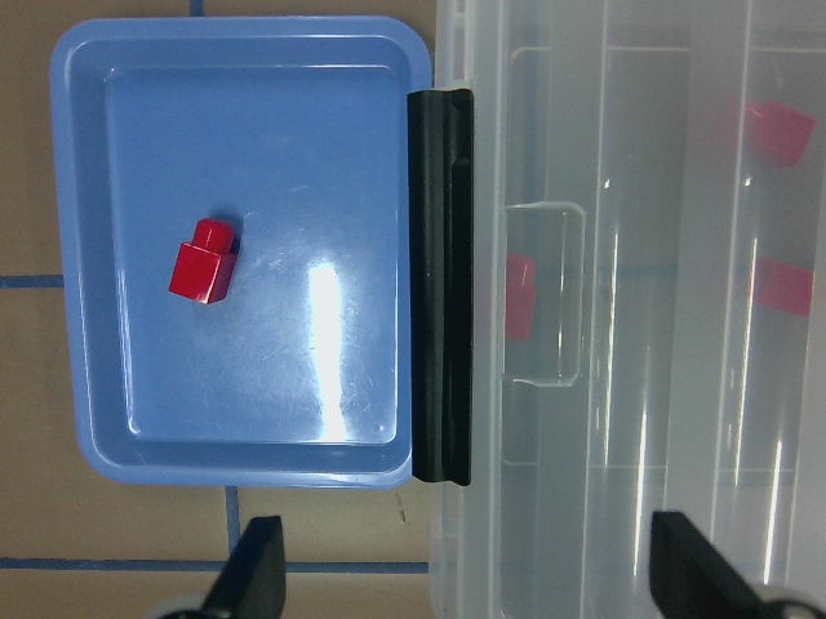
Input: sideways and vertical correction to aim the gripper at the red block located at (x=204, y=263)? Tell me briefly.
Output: Translate 163mm left and 61mm up.
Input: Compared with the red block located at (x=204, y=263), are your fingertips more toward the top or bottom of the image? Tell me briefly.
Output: The fingertips are nearer the bottom of the image than the red block located at (x=204, y=263).
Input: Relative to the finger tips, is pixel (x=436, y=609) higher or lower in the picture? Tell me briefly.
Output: In the picture, pixel (x=436, y=609) appears lower than the finger tips.
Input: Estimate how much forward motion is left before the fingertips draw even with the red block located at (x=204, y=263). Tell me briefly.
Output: I'd say 266mm.
